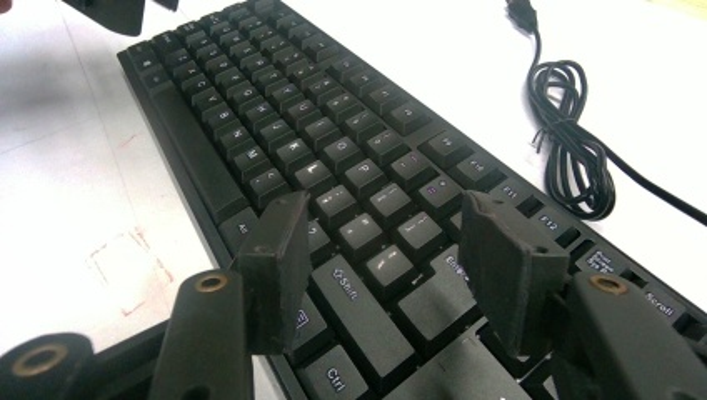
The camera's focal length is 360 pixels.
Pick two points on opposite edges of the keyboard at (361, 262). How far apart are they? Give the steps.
Physical span ~ 13.2 cm
Edge pixels: (277, 375), (461, 132)
Apparent span = sqrt((461 - 277)**2 + (375 - 132)**2) = 305 px
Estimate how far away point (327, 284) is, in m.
0.13
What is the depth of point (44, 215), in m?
0.19
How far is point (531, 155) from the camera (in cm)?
19.3
